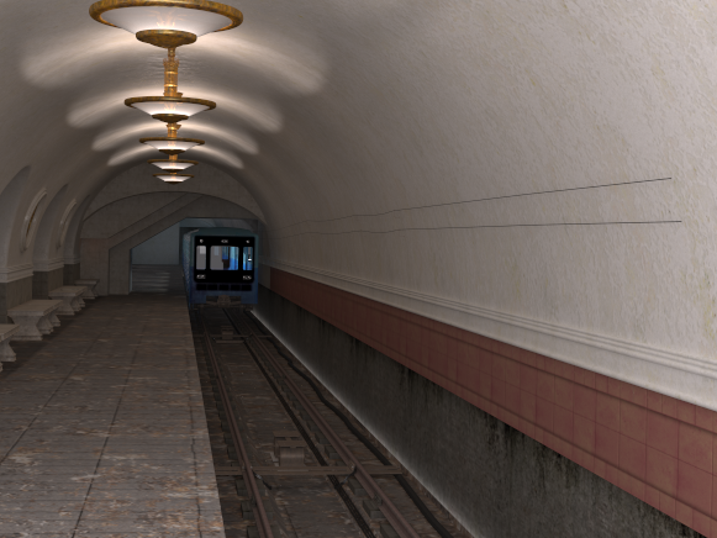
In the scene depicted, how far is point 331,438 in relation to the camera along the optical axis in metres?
15.0

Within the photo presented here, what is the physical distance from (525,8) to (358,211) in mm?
9403

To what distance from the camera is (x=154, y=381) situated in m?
13.5

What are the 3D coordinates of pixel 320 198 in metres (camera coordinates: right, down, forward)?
(-0.66, -1.22, 18.79)

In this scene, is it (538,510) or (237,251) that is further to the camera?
(237,251)

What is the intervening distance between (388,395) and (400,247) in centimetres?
247

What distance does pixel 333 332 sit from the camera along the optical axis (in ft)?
65.4

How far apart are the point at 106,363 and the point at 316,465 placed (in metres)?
3.38

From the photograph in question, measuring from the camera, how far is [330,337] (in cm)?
2041

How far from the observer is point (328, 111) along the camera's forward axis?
1309cm

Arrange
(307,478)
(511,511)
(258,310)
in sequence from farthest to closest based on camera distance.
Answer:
1. (258,310)
2. (307,478)
3. (511,511)

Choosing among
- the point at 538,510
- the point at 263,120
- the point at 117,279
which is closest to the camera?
the point at 538,510

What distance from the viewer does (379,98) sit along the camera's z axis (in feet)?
35.1

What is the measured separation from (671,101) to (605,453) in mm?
2632

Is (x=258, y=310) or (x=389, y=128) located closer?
(x=389, y=128)

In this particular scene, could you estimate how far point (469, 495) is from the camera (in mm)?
10764

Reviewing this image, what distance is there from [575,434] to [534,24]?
294 centimetres

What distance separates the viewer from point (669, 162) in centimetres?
582

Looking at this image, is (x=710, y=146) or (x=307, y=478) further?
(x=307, y=478)

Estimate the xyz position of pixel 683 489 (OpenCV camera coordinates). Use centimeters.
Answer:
(177, 121, 611)

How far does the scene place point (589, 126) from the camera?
6.62 m

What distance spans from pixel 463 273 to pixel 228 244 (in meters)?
24.3

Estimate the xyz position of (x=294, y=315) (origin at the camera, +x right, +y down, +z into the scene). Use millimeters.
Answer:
(-1562, 1120, 26524)
